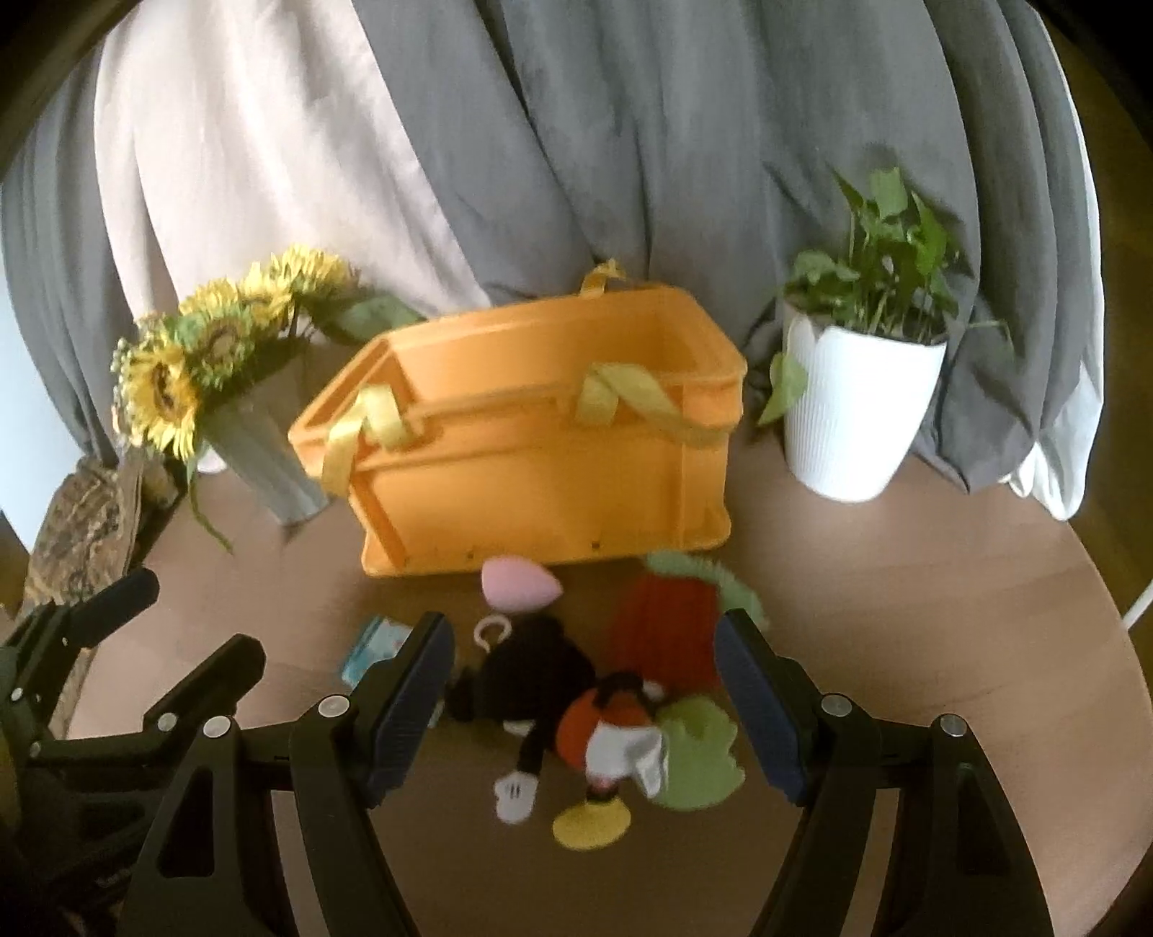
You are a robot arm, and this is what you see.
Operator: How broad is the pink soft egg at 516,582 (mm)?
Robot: ~52 mm
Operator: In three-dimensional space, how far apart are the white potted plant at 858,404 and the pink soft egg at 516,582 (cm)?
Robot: ~26.9 cm
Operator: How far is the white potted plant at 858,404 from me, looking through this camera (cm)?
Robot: ~26.8 cm
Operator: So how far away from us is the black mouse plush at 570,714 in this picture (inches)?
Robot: ~7.0 in
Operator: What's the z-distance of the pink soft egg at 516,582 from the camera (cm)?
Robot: ~28.3 cm
